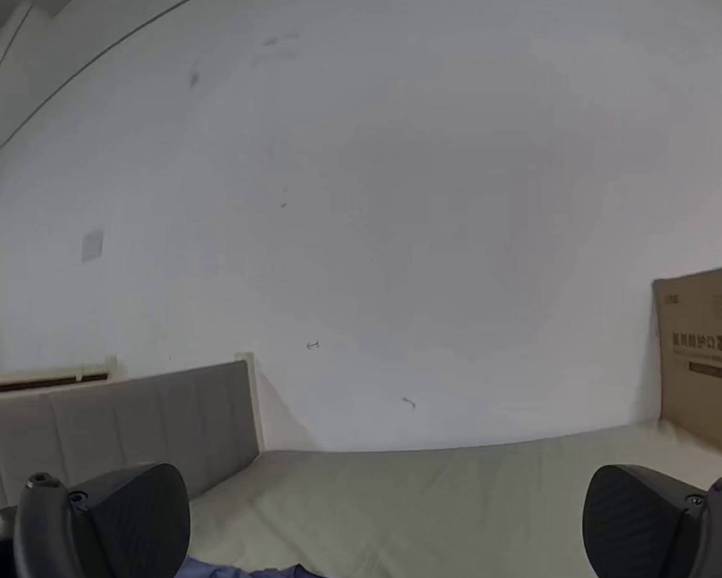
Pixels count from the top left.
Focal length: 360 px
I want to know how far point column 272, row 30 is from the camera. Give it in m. 1.47 meters.
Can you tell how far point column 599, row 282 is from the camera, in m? 1.03 meters.
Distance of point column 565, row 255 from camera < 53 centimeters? No.
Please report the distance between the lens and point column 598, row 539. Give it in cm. 6 centimeters.
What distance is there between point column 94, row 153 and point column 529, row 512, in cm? 266 centimeters.
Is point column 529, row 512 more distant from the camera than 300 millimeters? Yes.
